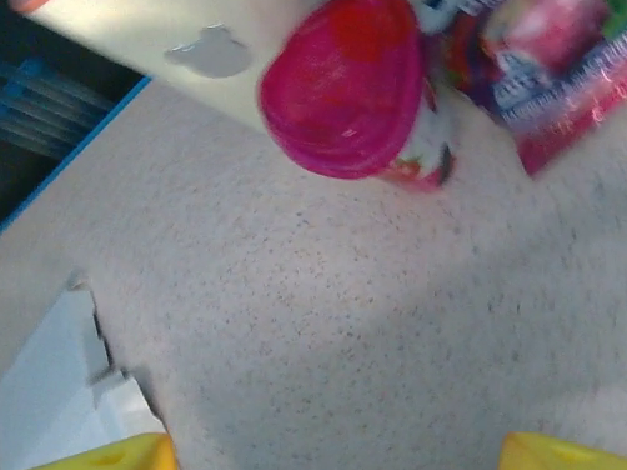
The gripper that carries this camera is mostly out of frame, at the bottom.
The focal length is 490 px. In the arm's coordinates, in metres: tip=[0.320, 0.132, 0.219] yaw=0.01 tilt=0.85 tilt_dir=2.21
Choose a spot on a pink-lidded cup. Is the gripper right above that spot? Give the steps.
Pink-lidded cup: at (354, 109)
Spot straight below the gripper: (554, 401)
Gap right in the image ≈ -0.058 m
Gap up in the image ≈ 0.142 m
Image right, in the arm's axes = (cos(yaw), sin(yaw)) = (cos(0.01), sin(0.01)) = (1.000, 0.010)
Image up, in the arm's axes = (-sin(yaw), cos(yaw)) = (-0.010, 1.000)
Move = gap right × image right + gap up × image up = -0.058 × (1.000, 0.010) + 0.142 × (-0.010, 1.000) = (-0.059, 0.141) m
New position = tip + move = (0.320, 0.132) + (-0.059, 0.141) = (0.261, 0.273) m
Distance to move = √((-0.059)² + 0.141²) = 0.153 m
Lined up (within 0.02 m)? 0.153 ≥ 0.02, so no
